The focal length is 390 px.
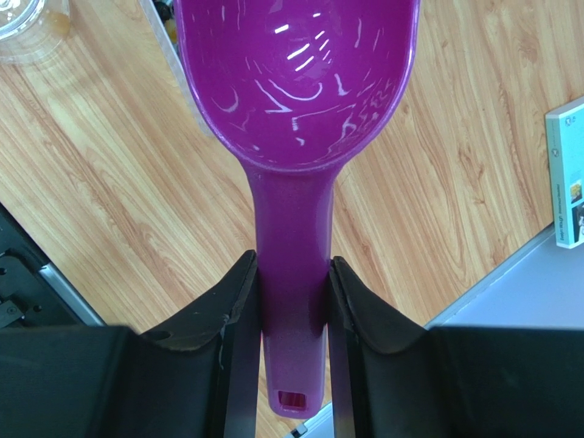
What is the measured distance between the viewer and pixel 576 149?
0.51 metres

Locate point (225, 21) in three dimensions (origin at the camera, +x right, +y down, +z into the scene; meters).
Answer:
(-0.016, -0.048, 0.095)

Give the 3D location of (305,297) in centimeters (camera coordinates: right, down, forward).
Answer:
(0.4, 2.4, 12.1)

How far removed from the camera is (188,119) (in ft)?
1.13

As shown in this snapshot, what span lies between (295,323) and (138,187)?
0.26 m

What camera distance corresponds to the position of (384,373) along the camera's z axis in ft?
0.16

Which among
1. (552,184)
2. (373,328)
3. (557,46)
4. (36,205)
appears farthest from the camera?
(552,184)

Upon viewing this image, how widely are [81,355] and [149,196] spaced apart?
334 mm

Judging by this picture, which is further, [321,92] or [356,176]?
[356,176]

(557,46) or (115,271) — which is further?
(557,46)

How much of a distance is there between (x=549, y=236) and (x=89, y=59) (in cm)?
61.6

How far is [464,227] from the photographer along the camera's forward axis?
1.621 feet

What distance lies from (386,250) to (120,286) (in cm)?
28.5

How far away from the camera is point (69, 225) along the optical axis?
328 mm

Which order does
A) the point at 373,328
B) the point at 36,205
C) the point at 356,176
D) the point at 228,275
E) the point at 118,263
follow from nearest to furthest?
the point at 373,328, the point at 228,275, the point at 36,205, the point at 118,263, the point at 356,176

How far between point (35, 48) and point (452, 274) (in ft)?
1.63

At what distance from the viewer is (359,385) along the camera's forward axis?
0.209 ft

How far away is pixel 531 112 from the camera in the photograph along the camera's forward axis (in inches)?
19.43

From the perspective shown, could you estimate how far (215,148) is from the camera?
35.8cm

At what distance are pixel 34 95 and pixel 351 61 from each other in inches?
11.83

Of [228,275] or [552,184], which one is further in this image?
[552,184]

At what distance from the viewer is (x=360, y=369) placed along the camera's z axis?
65 millimetres

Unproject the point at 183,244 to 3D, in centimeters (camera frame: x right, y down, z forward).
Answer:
(-10.1, 2.3, 36.7)
